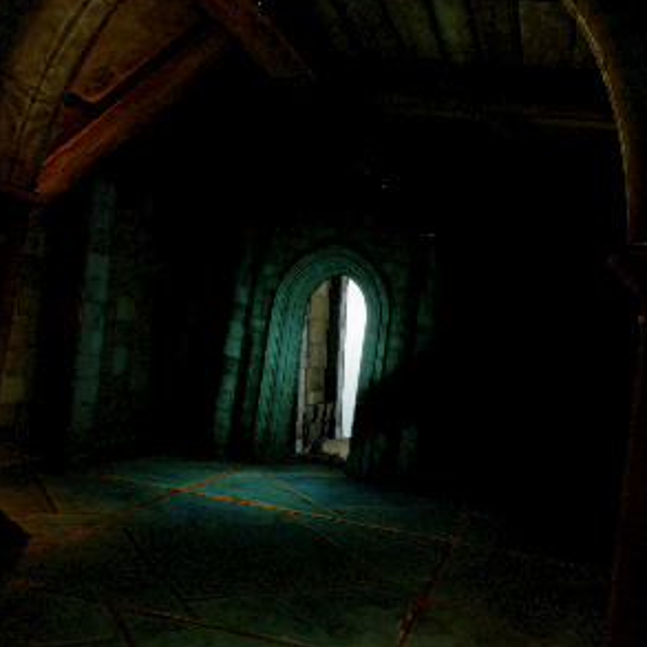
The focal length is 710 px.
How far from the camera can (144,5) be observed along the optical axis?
4.21 meters

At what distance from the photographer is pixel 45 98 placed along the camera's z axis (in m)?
2.41

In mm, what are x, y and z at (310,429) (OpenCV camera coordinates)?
(-237, 3103, 21257)

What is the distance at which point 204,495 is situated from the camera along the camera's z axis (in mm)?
11215

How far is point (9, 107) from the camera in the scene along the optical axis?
231 centimetres

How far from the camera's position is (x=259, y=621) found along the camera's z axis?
687 centimetres

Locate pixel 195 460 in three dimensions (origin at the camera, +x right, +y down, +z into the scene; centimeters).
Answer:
(-226, 252, 1368)

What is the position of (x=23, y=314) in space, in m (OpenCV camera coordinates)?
(-4.55, -0.16, 11.72)

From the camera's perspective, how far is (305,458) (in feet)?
48.4

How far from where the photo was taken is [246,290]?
46.2ft

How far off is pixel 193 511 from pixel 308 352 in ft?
33.5

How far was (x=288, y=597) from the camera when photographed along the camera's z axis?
24.6ft

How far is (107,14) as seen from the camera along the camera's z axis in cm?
259
